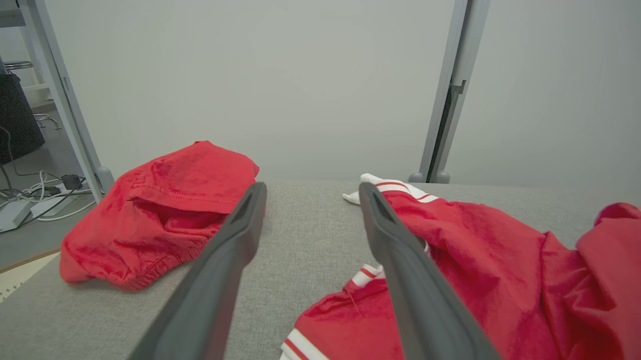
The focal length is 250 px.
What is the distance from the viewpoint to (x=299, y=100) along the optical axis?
0.632 metres

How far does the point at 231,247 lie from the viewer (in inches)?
2.85

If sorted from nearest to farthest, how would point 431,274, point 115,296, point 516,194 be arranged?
1. point 431,274
2. point 115,296
3. point 516,194

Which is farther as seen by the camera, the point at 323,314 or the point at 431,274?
the point at 323,314

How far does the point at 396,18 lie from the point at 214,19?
1.367 ft

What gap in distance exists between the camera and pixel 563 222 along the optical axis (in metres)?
0.310

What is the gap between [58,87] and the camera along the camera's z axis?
62.3 cm

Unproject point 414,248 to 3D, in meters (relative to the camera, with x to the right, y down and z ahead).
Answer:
(0.028, 0.022, 0.072)

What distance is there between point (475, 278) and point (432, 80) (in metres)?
0.544

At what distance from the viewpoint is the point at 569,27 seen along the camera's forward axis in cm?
53.4

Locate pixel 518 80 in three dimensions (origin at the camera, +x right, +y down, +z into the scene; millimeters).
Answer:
(497, -234, 595)

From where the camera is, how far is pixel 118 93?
0.630 metres

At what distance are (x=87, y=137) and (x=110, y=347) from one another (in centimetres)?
76.1

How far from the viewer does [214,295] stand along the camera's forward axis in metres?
0.061

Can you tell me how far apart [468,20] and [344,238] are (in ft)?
1.961

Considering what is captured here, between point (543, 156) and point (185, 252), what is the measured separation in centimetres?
89.6

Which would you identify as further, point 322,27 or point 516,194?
point 322,27

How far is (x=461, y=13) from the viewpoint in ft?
1.762

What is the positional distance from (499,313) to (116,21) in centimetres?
84.7

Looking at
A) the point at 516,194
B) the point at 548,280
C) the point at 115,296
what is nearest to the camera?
the point at 548,280

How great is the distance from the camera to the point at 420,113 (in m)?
0.638

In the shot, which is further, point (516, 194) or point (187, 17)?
point (187, 17)

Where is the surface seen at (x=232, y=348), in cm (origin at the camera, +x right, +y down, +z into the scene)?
(-6.4, 13.0, 17.9)
